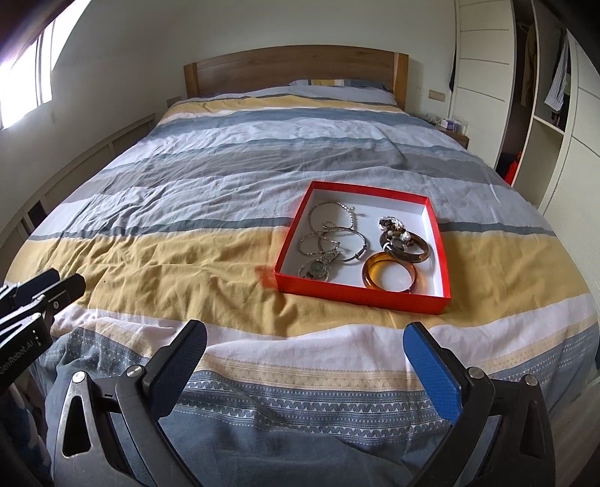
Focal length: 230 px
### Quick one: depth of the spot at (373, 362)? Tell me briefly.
The camera sees the spot at (373, 362) at a depth of 7.4 in.

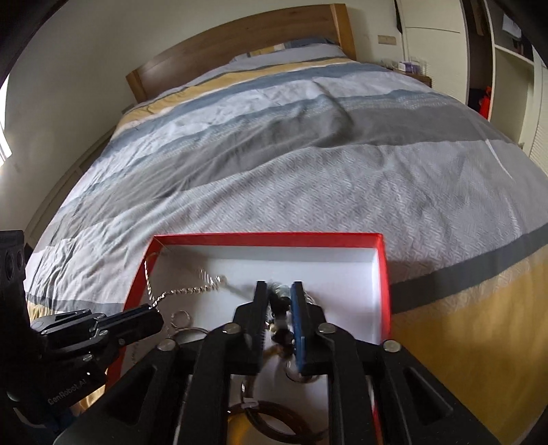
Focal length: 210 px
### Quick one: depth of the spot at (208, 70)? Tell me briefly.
The camera sees the spot at (208, 70) at a depth of 46.9 in.

